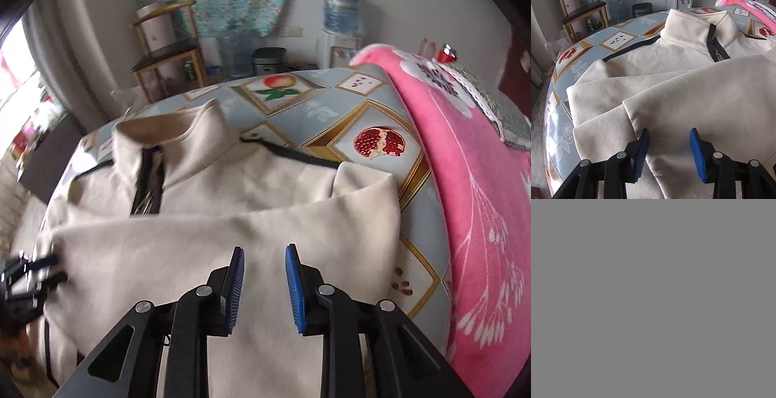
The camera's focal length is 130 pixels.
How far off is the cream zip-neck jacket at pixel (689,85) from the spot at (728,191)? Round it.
13 centimetres.
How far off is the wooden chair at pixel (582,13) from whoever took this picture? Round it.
74 centimetres.
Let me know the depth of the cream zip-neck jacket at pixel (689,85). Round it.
15 centimetres.
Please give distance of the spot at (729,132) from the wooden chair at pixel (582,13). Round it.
119 centimetres.
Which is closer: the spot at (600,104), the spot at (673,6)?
The spot at (600,104).
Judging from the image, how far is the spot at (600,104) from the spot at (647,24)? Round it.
25 centimetres.
